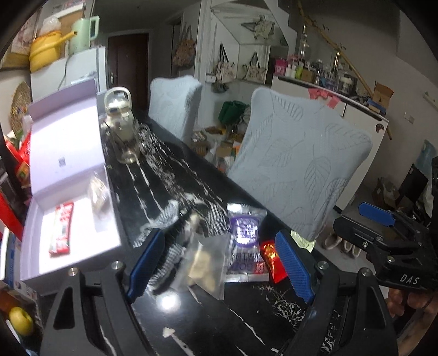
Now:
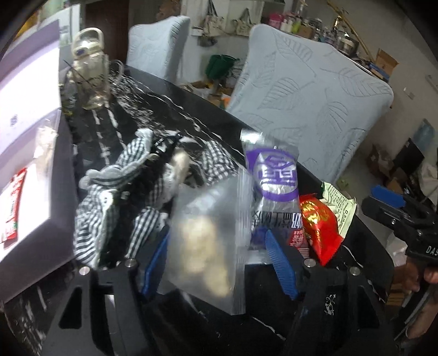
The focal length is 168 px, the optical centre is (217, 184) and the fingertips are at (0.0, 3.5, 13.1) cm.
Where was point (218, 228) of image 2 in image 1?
[213, 258]
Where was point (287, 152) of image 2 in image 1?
[255, 216]
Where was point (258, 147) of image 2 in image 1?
[237, 215]
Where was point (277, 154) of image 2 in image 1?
[247, 219]
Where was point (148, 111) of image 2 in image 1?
[171, 174]
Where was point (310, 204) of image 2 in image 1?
[270, 247]
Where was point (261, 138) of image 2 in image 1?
[241, 208]
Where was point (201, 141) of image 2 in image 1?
[208, 203]
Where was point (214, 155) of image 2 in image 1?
[214, 216]
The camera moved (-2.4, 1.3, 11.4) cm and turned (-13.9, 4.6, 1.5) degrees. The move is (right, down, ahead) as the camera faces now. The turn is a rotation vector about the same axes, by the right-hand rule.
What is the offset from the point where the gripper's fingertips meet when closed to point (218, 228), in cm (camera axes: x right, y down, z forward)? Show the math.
Same point in image 1: (213, 258)
Lens distortion: too large to triangulate
Depth: about 10.0 cm
Right of the camera = (x - centre x) * depth / focal length = (218 - 217) * 10.0 / 168 = 0.1 cm
Down from the camera = (y - centre y) * depth / focal length = (228 - 184) * 10.0 / 168 = 2.6 cm
Offset = (right, down, depth) - fingertips = (0.1, 2.6, 10.0) - (0.0, 3.5, 13.1) = (0.1, -0.9, -3.1) cm
Would closing now pinch that exact spot? maybe
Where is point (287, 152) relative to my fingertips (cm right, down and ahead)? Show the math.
Same point in image 1: (255, 216)
Lens distortion: small
Corrected for the turn = (255, 216) rotated by (13.9, -4.6, -1.5) degrees = (241, 174)
Shift in x = 241 - 287 = -46 px
Pixels from centre = 241 - 217 = 24 px
Depth = (focal length * move right - pixels from centre * move ahead) / shift = (168 * (-2.4) - 24 * 11.4) / (-46) = (-403.2 - 273.6) / (-46) = -676.8 / (-46) = 14.7 cm
Right of the camera: about 6.5 cm
Down from the camera: about -3.1 cm
Offset = (right, down, depth) - fingertips = (6.5, -3.1, 14.7) - (0.0, 3.5, 13.1) = (6.5, -6.6, 1.6) cm
Would closing now pinch that exact spot? no
